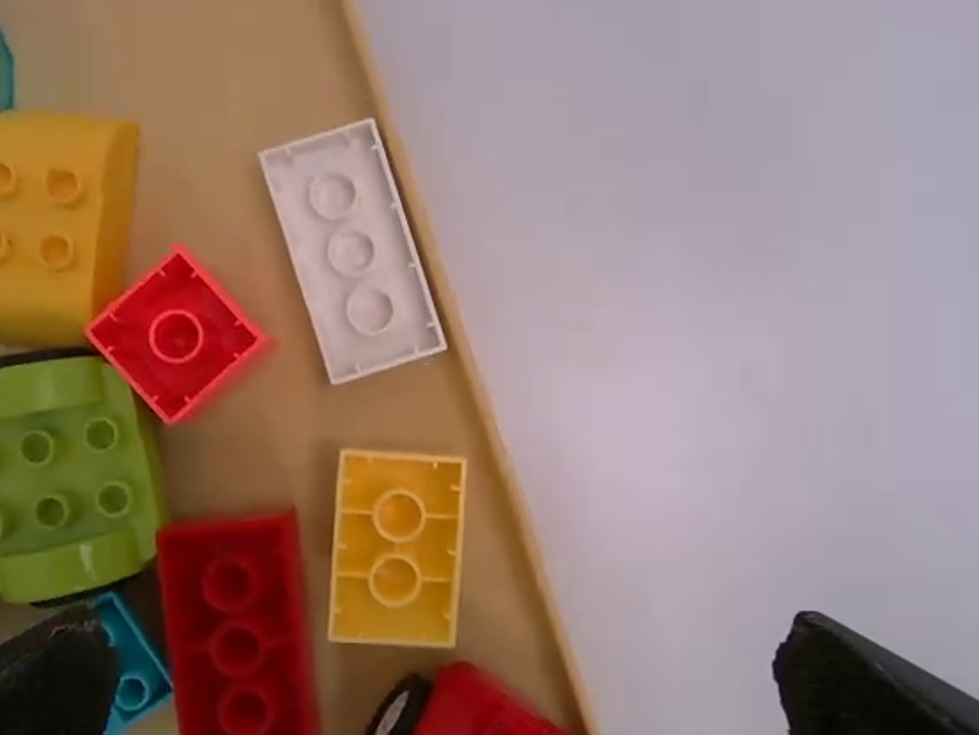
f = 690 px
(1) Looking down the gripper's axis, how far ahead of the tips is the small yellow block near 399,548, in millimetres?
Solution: 70 millimetres ahead.
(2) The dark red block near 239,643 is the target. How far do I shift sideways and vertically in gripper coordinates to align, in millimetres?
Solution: Aligning the claw with the dark red block near 239,643 in the end effector's frame takes 51 millimetres to the left and 59 millimetres down.
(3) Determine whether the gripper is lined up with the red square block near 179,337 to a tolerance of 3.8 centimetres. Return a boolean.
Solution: false
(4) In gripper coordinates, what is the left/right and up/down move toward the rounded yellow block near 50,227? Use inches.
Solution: It's 3.8 inches to the left and 1.4 inches up in the gripper's frame.
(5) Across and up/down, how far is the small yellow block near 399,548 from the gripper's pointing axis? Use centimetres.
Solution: The sideways and vertical offset from the gripper's axis to the small yellow block near 399,548 is 1.1 centimetres to the left and 3.8 centimetres down.
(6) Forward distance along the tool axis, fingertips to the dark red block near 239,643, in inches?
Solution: 2.3 inches from the fingertips.
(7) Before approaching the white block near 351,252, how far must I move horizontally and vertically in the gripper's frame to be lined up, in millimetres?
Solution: To center the white block near 351,252 on the tool axis, the gripper moves 24 millimetres to the left and 26 millimetres up.
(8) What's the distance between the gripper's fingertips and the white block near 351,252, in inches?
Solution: Roughly 4.6 inches.
